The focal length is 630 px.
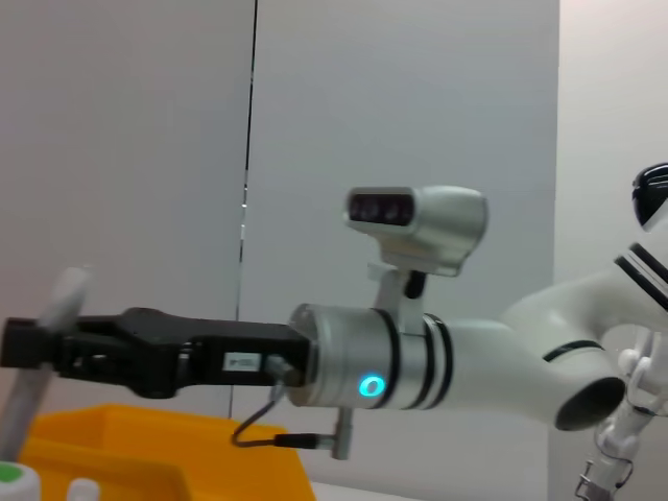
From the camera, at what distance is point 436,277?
76.9cm

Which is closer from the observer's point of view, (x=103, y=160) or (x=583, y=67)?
(x=103, y=160)

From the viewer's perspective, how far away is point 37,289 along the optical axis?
0.557 meters

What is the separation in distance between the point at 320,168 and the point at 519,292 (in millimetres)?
293

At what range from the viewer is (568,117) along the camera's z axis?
2.354 meters

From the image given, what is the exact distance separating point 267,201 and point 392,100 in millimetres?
210

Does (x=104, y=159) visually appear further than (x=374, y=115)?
No

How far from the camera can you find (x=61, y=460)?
41.7cm

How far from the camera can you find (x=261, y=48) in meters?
0.871

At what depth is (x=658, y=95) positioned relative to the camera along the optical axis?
2247 millimetres

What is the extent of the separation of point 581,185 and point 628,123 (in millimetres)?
261

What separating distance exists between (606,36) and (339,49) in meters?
1.860

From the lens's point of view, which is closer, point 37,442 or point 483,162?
point 37,442

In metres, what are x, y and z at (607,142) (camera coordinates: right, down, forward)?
(1.006, -0.396, 2.302)

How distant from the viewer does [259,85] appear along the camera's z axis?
2.850 ft

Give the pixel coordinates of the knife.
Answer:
(39, 373)

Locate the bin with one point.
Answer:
[158,459]

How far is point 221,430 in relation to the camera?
0.516m

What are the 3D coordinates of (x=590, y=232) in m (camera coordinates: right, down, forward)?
(0.953, -0.075, 2.323)
